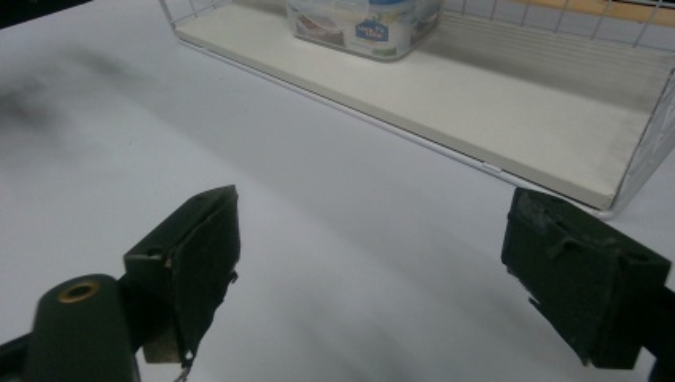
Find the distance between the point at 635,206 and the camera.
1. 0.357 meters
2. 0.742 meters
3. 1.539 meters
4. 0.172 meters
4
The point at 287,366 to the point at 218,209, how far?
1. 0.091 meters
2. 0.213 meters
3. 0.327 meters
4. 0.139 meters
1
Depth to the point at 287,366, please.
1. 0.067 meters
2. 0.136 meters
2
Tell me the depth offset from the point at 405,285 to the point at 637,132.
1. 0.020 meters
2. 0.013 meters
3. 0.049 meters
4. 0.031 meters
4
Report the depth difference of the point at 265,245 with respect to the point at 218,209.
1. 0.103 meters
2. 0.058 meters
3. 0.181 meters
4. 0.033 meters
1
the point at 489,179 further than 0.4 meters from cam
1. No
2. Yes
1
